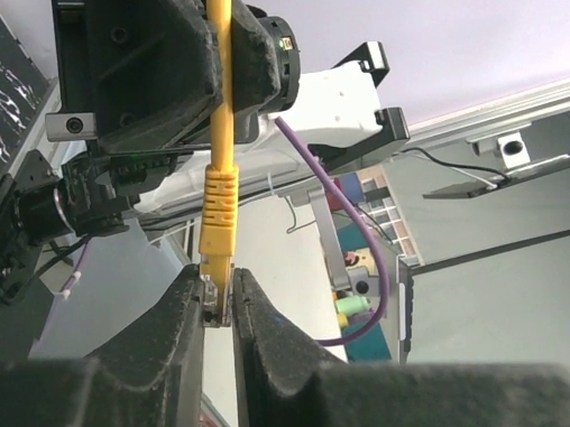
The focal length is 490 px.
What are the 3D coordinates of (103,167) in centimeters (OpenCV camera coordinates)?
(-18.0, -4.6, 46.4)

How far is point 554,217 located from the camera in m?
3.30

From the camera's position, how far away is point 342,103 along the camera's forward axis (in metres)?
0.41

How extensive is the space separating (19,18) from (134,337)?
27.49 inches

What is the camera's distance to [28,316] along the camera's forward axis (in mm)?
486

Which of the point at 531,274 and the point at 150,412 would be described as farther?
the point at 531,274

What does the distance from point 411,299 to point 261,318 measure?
649 mm

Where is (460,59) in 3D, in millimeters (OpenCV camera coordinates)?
(261, -232, 767)

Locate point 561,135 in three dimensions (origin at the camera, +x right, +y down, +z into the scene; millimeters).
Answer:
(1851, -531, 3511)

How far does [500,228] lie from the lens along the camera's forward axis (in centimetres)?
331.3

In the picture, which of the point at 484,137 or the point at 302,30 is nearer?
the point at 302,30

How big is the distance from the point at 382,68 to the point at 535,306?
2.87 meters

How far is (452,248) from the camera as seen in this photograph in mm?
3261

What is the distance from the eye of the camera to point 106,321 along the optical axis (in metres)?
0.65

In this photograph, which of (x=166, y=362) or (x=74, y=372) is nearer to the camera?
(x=74, y=372)

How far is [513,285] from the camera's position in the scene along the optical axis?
3.01 meters

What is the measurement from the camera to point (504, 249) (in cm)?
314.1

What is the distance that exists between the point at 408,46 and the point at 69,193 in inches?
20.84

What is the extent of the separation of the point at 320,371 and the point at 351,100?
0.39 m

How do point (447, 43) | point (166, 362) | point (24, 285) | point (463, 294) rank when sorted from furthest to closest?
point (463, 294) > point (447, 43) > point (24, 285) > point (166, 362)

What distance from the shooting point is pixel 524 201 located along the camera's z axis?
3412 millimetres

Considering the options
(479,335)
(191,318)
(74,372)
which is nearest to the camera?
(74,372)

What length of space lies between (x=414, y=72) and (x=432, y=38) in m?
0.06
